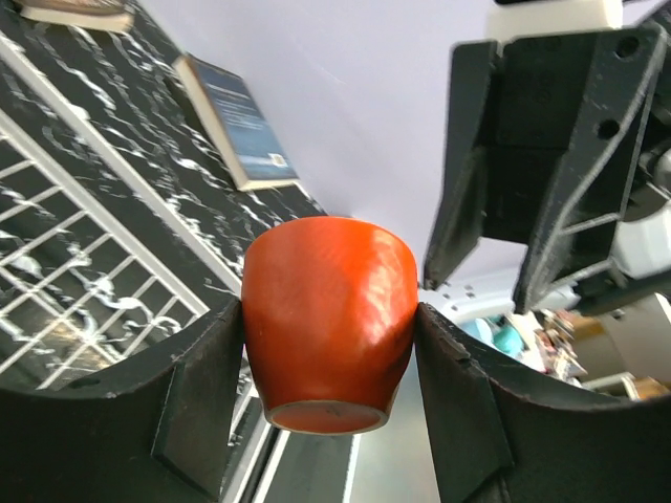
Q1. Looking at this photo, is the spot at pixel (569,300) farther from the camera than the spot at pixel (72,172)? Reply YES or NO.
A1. YES

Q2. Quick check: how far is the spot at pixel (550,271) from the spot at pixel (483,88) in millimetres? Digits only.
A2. 89

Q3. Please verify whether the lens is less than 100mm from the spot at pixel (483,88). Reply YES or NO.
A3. NO

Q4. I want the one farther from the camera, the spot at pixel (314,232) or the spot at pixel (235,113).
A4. spot at pixel (235,113)

